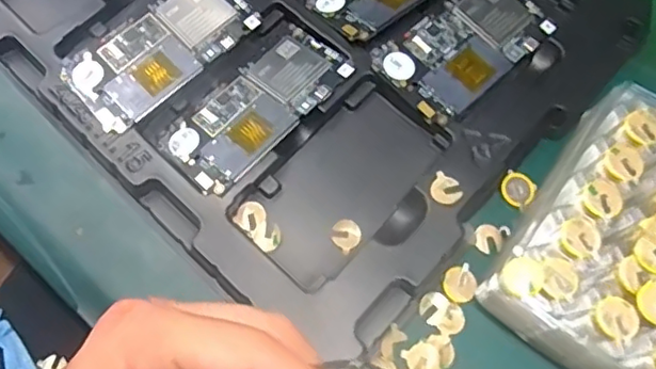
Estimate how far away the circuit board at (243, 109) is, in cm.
39.5
